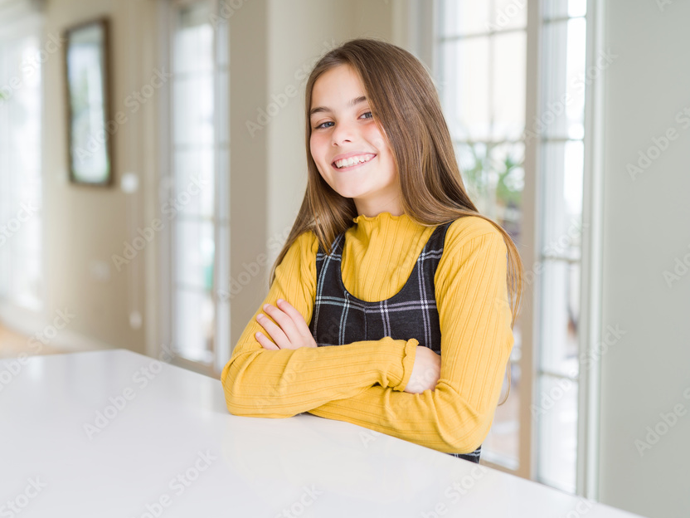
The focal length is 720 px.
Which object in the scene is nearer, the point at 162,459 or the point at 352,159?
the point at 162,459

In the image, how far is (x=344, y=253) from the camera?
1.28 m

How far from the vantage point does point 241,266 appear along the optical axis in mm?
3252

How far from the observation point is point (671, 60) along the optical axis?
6.43ft

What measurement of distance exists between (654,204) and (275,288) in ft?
4.12

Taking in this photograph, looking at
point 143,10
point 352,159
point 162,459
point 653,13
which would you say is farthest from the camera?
point 143,10

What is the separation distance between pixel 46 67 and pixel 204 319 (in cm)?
180

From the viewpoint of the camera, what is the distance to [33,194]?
431 cm

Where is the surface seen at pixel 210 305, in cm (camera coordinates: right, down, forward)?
(-72, 25, 385)

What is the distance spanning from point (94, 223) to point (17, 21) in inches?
49.7

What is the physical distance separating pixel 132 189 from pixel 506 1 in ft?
7.82

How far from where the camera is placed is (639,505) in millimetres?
2098

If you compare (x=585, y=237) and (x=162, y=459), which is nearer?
(x=162, y=459)

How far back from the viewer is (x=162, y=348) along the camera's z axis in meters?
4.10

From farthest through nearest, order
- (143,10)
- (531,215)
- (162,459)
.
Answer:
1. (143,10)
2. (531,215)
3. (162,459)

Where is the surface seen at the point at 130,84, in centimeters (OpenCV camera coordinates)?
(-120, -98, 402)

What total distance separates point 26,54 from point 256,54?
6.13 feet

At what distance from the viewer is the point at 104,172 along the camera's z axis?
13.6 feet

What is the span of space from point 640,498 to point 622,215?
0.82 meters

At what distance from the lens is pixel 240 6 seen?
10.5ft

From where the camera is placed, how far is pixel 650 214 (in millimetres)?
2037

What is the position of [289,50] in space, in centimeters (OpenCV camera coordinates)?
(-24, -89, 307)
